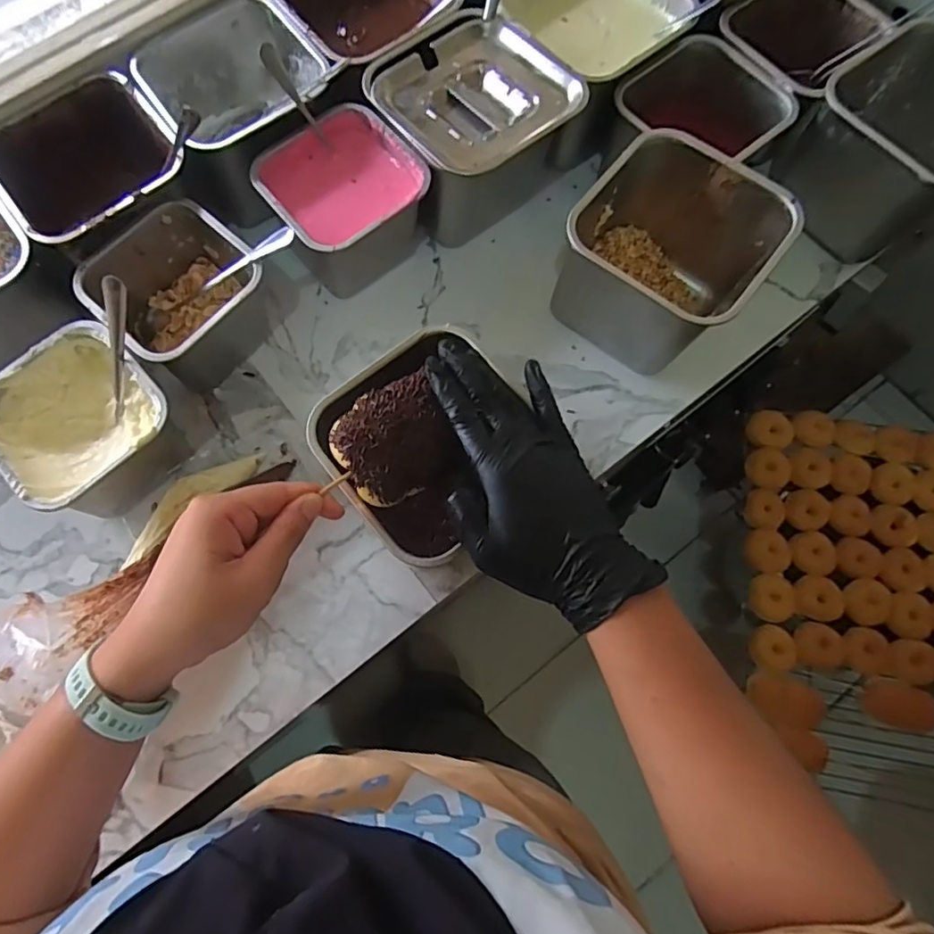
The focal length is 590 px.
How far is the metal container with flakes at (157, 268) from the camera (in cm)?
49.1
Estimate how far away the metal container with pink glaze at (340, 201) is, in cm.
50.9
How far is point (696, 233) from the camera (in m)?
0.42
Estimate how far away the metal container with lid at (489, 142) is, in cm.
51.6
